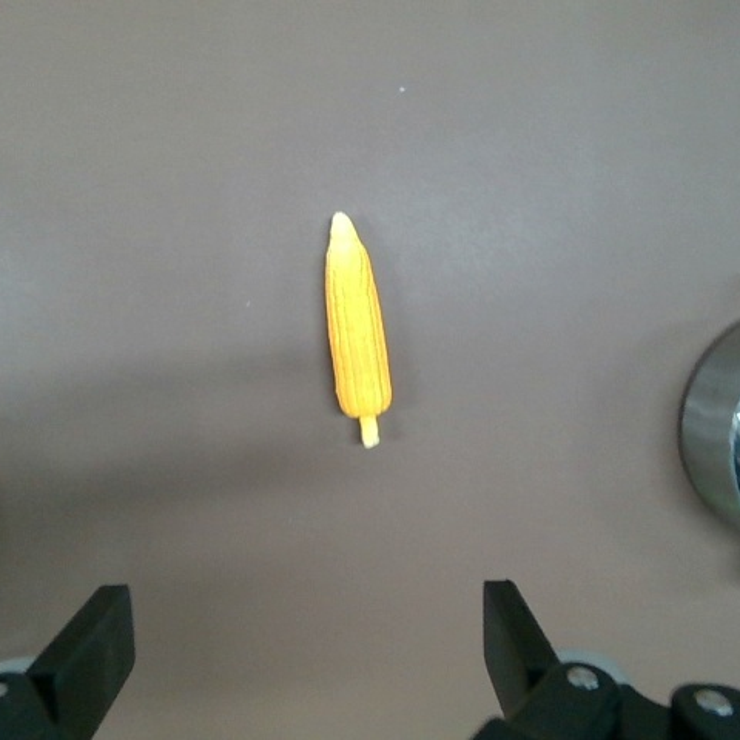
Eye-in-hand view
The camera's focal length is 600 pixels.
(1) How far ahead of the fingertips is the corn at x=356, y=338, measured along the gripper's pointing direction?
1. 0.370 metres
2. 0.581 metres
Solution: 1. 0.370 metres
